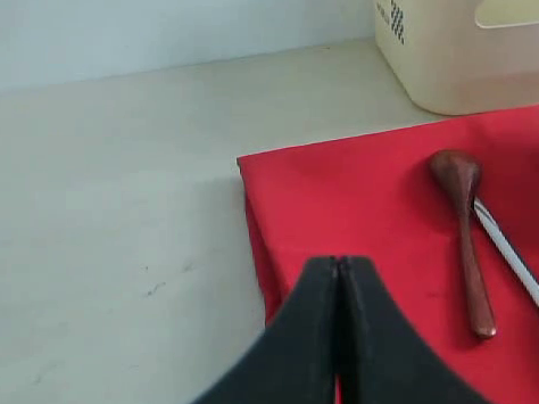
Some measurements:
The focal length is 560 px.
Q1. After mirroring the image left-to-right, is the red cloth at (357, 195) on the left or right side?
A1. Left

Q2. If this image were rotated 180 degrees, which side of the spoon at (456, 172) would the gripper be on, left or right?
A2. Right

